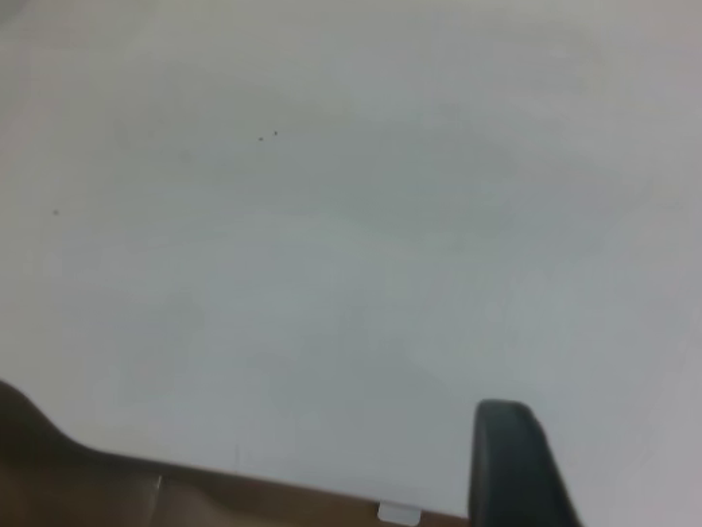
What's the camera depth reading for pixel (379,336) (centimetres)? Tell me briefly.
Pixel (379,336) sits 41.1 cm from the camera.
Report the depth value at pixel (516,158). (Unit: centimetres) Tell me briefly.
The camera's distance to pixel (516,158) comes out to 44.6 cm.
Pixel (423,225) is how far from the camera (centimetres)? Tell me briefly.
Measured from the camera, pixel (423,225) is 43.0 cm away.
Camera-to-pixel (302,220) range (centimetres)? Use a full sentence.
From where the picture was taken, pixel (302,220) is about 42.4 cm away.
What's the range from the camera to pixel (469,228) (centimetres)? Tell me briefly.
From the lens, pixel (469,228) is about 43.2 cm away.
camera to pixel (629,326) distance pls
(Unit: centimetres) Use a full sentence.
Relative to the camera, pixel (629,326) sits at a depth of 42.6 cm.
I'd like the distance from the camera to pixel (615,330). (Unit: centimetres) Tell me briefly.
From the lens, pixel (615,330) is about 42.4 cm away.
